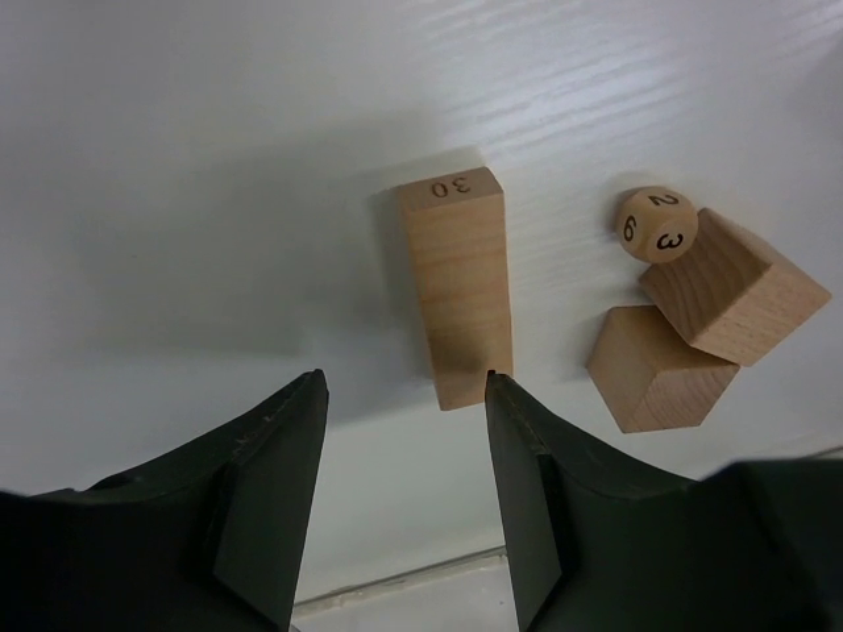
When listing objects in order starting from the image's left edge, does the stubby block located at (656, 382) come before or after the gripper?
after
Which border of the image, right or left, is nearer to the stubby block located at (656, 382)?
right
